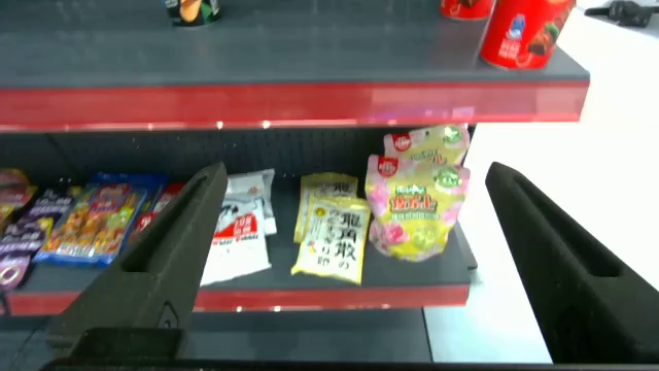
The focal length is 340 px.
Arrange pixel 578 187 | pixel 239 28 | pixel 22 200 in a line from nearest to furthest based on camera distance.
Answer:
pixel 239 28
pixel 22 200
pixel 578 187

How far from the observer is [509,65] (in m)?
0.33

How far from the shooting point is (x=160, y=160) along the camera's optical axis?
792mm

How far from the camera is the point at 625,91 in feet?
6.61

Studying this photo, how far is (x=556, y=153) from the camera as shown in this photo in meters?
1.66

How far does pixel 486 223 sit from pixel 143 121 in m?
1.33

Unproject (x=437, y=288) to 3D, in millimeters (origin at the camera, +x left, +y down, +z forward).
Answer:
(-199, 190, 639)

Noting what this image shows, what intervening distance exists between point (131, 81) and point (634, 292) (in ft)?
1.24

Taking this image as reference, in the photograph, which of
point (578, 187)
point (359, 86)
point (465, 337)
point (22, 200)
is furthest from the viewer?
point (578, 187)

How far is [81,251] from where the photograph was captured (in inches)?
25.67

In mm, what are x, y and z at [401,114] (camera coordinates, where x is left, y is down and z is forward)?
(-68, -70, 332)

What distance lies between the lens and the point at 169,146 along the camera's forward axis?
0.77 m

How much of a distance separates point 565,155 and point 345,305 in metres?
1.55

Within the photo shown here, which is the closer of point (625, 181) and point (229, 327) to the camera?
point (229, 327)

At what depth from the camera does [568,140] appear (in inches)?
67.77

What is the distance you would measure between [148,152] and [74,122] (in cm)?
47.1

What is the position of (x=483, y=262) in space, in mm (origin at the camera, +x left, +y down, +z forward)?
(-558, 277, 1248)

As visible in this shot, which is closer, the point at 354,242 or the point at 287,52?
the point at 287,52

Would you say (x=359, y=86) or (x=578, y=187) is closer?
(x=359, y=86)

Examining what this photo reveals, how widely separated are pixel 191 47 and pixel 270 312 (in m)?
0.82

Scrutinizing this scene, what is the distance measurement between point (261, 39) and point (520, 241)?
1.236 feet

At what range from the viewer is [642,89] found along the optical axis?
204.0 centimetres

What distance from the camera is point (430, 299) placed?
25.57 inches
